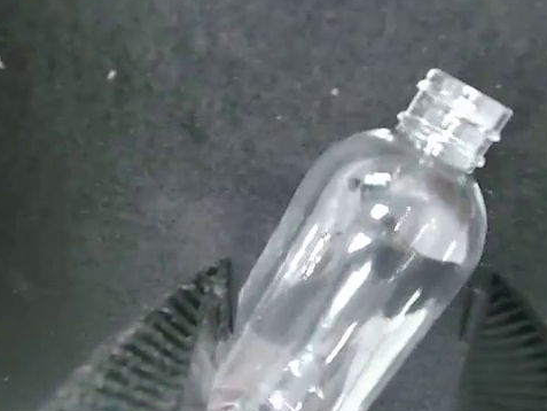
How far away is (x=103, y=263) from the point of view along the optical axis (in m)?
0.145

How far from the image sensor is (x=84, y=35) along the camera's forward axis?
0.395ft

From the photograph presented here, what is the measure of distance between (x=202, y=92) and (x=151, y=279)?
0.055 meters

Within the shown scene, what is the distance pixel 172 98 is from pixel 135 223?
1.41 inches

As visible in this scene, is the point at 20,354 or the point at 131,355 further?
the point at 20,354

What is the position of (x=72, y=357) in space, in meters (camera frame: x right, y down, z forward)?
(-0.061, 0.046, 0.159)

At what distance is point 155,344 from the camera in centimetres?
10.0

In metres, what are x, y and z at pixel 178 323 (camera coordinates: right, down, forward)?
(-0.019, 0.024, 0.105)

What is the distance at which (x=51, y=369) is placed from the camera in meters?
0.161

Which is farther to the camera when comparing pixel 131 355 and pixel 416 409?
pixel 416 409

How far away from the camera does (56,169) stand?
0.135m

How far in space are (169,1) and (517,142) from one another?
0.085 m

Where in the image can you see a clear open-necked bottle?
[367, 285]

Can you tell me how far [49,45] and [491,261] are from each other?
4.72 inches

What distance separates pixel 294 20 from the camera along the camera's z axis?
0.378 feet

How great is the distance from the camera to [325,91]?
0.121 m

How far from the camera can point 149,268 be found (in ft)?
0.474

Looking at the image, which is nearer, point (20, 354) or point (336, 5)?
point (336, 5)
